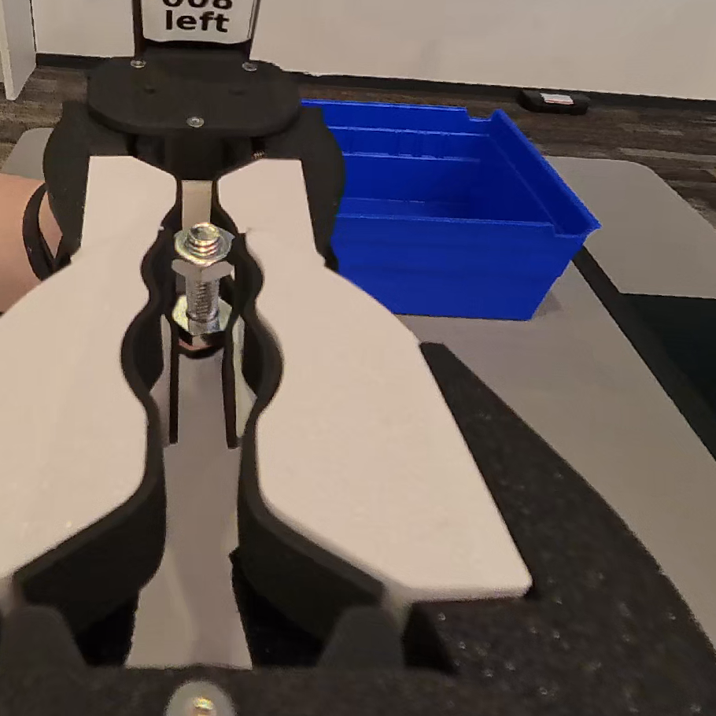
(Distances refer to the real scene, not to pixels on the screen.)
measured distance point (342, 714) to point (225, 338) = 10.4 cm
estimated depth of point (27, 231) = 28.7 cm
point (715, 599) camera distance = 42.5 cm
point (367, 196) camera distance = 67.5 cm
